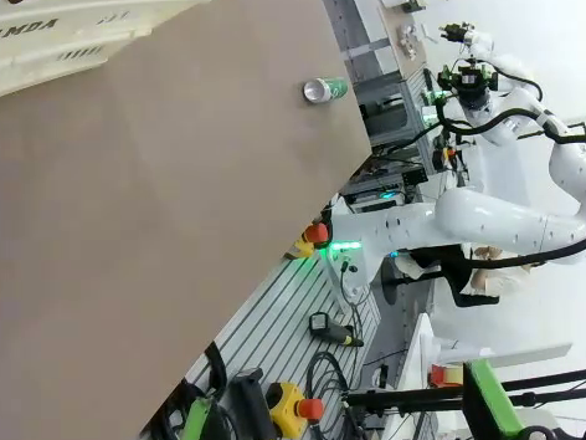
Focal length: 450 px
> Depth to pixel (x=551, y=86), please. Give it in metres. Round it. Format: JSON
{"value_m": 3.43}
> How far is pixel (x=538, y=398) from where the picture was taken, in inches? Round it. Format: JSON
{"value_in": 37}
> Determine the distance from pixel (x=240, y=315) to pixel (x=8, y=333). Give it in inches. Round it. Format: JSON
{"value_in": 20}
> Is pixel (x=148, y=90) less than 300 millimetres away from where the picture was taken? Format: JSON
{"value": false}
